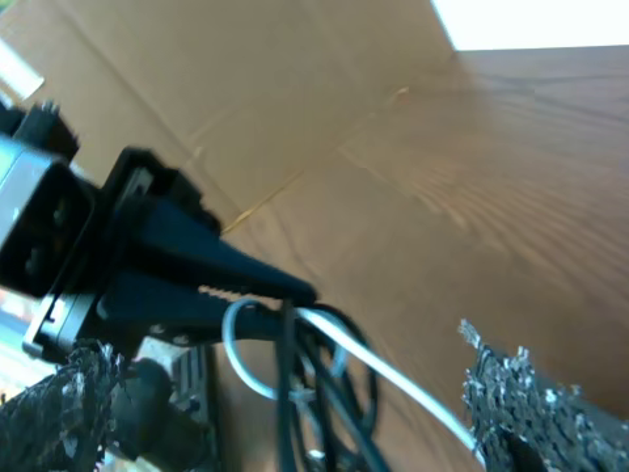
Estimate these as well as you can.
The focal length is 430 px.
The distance between the lens and the spot at pixel column 130, row 192 is 19 centimeters.
In this photo, of the spot at pixel column 460, row 445 and the cardboard wall near column 191, row 79, the more distant one is the cardboard wall near column 191, row 79.
The depth of the spot at pixel column 324, row 34 is 88 centimeters.
The spot at pixel column 226, row 196 lies at roughly 96 centimeters from the camera.
Relative to the camera, the spot at pixel column 198, row 349 sits at a depth of 64 centimeters.
Between the spot at pixel column 370, row 36 and the spot at pixel column 560, row 435, the one that lies farther from the camera is the spot at pixel column 370, row 36.
As the crow flies, the spot at pixel column 226, row 196 to the cardboard wall near column 191, row 79 is 26 centimeters.
